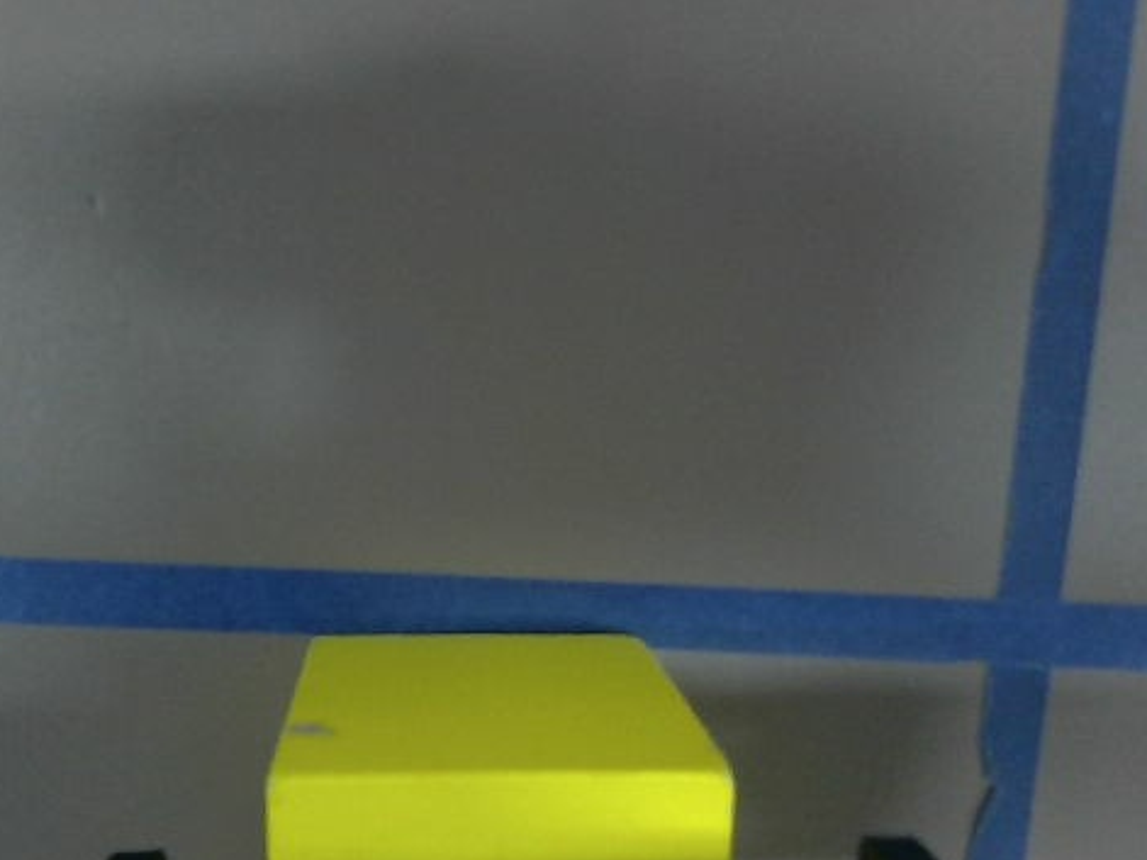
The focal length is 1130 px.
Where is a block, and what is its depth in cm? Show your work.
Pixel: (500, 810)
Edge pixels: (269, 841), (729, 841)
Apparent size = 729 - 269 = 460 px
Real size: about 4.7 cm
Distance = focal length * real size / apparent size = 1130 * 4.7 / 460 = 11.5 cm
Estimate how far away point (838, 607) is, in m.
0.168
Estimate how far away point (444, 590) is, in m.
0.166
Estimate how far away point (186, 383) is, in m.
0.162
